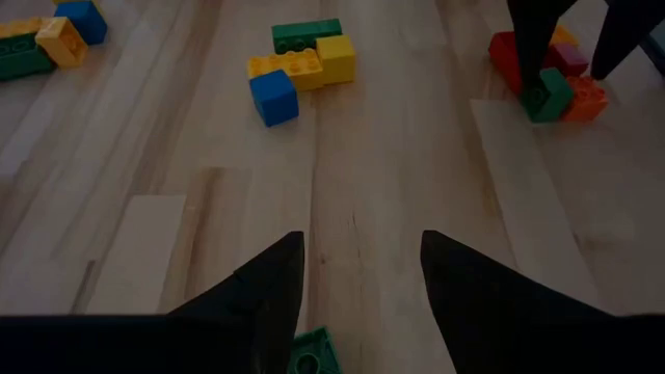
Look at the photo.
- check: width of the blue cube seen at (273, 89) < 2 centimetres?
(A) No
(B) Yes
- A
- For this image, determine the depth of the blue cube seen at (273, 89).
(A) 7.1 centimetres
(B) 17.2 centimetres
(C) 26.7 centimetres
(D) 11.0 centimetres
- C
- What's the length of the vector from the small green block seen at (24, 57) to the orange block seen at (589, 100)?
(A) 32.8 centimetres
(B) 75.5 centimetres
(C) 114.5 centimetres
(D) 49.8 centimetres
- D
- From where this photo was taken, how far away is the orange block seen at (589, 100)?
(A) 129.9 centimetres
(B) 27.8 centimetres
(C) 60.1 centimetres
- B
